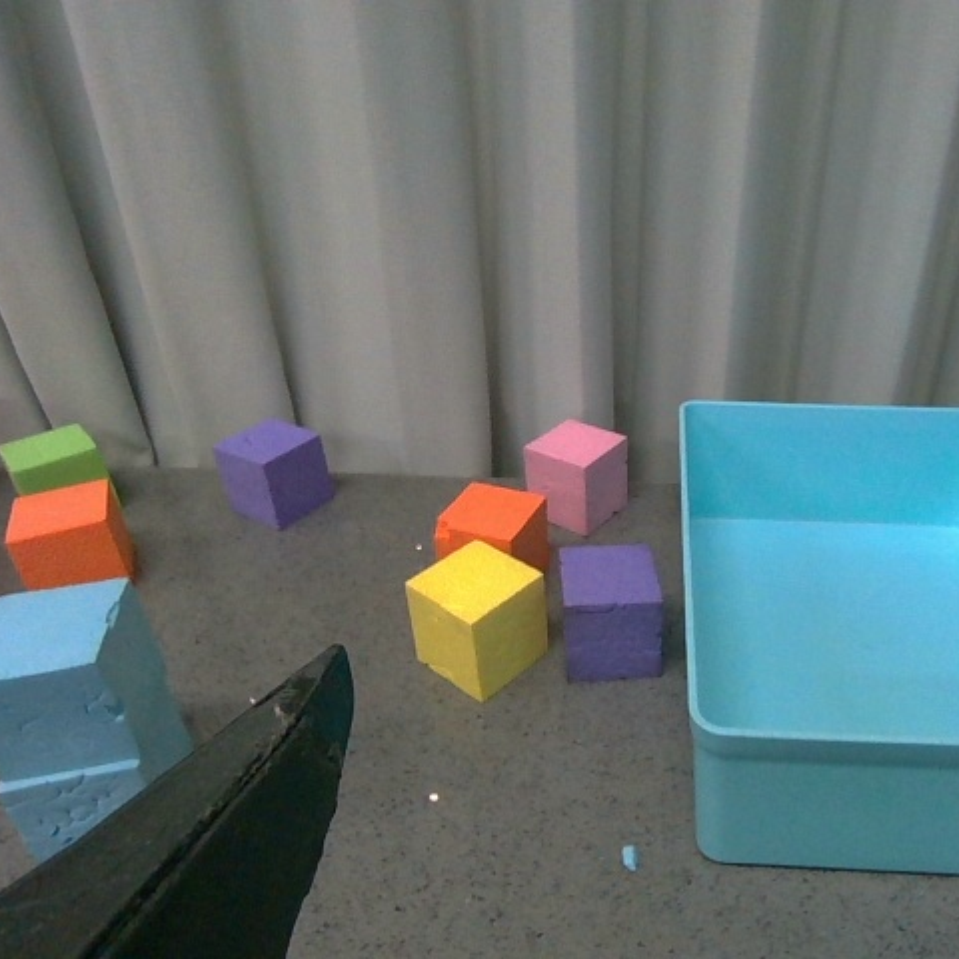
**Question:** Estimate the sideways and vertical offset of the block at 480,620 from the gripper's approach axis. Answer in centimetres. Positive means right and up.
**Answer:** [-7.4, -21.4]

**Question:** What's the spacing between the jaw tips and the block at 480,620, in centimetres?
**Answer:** 35.3

